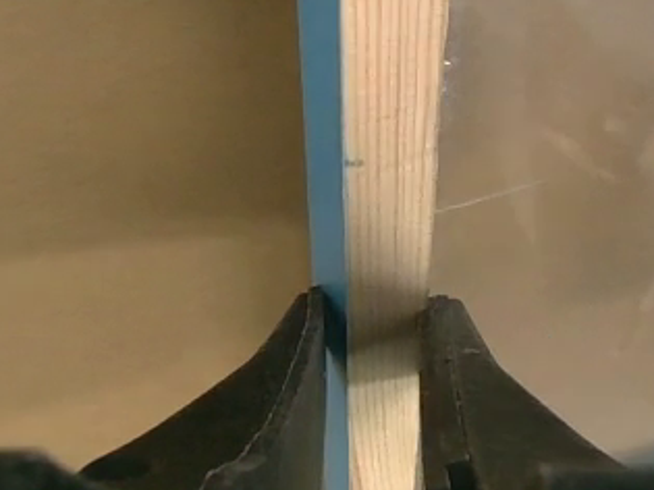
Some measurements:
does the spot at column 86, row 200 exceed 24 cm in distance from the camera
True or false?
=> false
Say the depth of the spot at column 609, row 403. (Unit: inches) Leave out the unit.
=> 9.8
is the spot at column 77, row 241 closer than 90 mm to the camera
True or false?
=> false
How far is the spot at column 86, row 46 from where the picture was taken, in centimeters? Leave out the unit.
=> 13.4
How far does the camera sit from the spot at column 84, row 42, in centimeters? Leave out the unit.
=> 13.4
